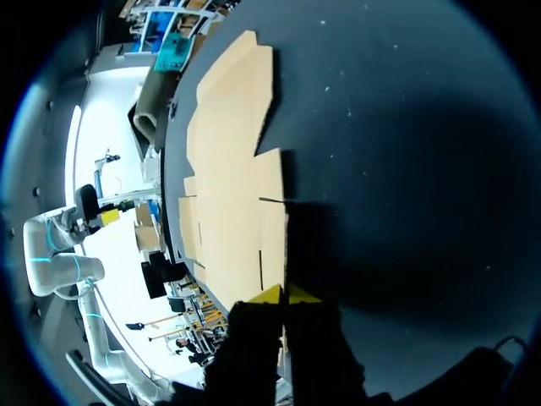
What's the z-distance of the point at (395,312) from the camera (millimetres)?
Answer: 76 millimetres
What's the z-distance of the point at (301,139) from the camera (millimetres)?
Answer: 111 millimetres
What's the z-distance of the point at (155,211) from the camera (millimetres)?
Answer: 1418 millimetres
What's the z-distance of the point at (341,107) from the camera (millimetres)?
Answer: 85 millimetres
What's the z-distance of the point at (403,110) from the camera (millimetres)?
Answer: 60 millimetres
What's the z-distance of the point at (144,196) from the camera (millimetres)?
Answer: 1170 millimetres
